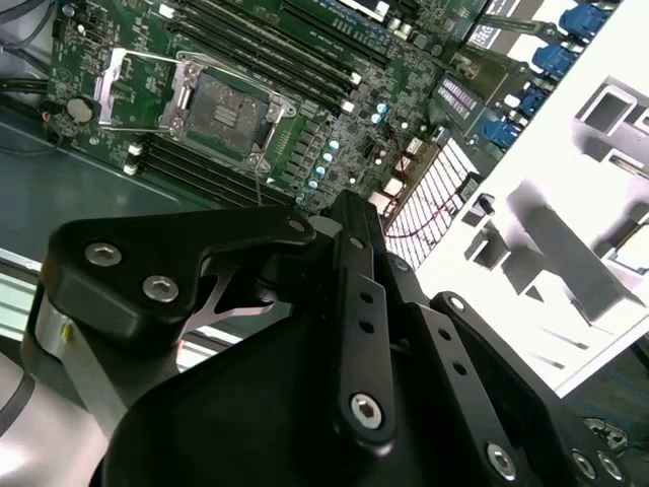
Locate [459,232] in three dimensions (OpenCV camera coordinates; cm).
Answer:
(7.4, -0.4, 21.7)

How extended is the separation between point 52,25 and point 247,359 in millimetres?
373

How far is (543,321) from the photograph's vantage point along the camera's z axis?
0.472m

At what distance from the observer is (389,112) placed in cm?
33.2

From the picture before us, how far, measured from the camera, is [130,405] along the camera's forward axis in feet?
0.214

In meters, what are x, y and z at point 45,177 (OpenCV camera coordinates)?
(-0.223, -0.051, 0.319)

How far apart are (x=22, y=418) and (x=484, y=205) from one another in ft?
1.474

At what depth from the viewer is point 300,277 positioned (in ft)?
0.367

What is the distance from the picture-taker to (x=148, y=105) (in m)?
0.337

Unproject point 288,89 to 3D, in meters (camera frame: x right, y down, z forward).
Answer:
(-0.028, -0.122, 0.325)

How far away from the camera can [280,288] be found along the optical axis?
0.111 m

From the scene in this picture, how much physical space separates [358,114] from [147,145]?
0.602 ft

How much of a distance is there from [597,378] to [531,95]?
1955mm

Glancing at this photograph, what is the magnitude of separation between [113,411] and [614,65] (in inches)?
8.57

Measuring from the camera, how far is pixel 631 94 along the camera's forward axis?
1.058ft

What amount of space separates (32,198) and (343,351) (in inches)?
12.48

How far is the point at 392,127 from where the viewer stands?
1.107 feet

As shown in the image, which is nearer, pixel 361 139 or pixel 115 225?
pixel 115 225

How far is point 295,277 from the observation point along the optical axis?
0.111m

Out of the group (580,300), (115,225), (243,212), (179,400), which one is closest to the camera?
(179,400)

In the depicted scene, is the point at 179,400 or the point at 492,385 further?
the point at 492,385

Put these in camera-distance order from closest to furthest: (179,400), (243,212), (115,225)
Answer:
1. (179,400)
2. (115,225)
3. (243,212)
